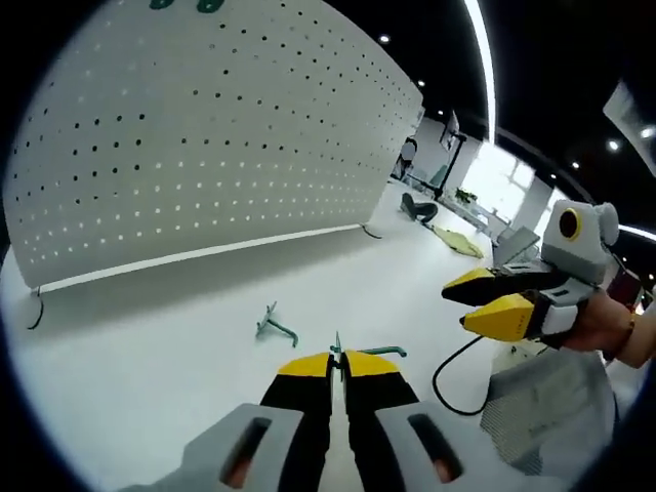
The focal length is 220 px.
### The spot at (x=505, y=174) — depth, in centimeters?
about 393.0 centimeters

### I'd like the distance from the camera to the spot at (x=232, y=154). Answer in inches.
about 8.4 inches

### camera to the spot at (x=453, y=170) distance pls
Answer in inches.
about 185.0 inches

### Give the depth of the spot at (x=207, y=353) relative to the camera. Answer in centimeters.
about 16.0 centimeters

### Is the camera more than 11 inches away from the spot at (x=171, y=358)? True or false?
false

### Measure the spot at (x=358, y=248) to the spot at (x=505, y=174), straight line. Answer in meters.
about 5.852 meters

